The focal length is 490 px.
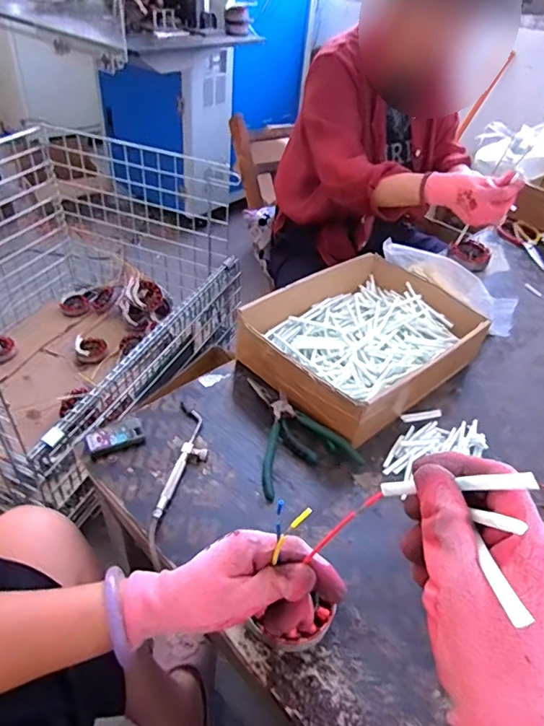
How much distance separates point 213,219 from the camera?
4.460 feet

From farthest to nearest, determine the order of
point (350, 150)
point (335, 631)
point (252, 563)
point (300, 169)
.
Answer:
point (300, 169), point (350, 150), point (335, 631), point (252, 563)

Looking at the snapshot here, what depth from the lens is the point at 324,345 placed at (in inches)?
29.81

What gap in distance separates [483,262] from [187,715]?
94.9cm

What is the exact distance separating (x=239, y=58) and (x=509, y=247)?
4.314ft

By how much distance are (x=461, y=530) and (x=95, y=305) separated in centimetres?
145.3

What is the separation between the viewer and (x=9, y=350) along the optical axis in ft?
4.383

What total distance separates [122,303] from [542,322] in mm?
1114

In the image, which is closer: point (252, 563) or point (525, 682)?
point (525, 682)

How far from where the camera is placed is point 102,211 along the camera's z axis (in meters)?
1.470

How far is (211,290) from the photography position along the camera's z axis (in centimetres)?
130.1

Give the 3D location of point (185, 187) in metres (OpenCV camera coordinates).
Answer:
(-0.230, -0.467, 1.313)

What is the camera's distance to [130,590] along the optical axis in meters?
0.360

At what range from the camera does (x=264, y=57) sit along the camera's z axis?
192.9 cm

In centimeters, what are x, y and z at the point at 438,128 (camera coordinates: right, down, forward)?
(37.1, -52.2, 109.8)

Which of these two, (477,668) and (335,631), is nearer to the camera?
(477,668)

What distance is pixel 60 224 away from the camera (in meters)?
1.502

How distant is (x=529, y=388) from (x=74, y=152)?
127.3 centimetres

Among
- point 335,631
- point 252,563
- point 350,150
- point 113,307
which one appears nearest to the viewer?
point 252,563

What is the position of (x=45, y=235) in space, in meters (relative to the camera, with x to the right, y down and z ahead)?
(-0.685, -0.386, 1.493)

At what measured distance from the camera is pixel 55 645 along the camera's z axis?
1.167ft

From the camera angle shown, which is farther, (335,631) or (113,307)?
(113,307)

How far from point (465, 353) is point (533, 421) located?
134 mm
